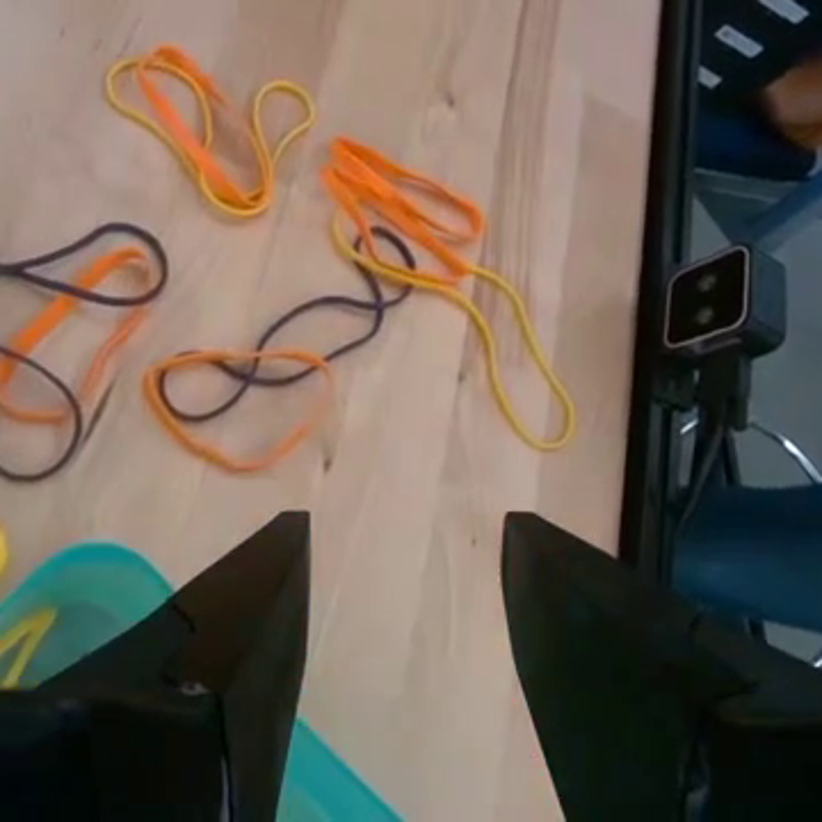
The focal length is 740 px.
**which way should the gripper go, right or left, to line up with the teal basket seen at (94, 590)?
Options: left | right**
left

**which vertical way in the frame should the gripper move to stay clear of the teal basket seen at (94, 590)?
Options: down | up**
up

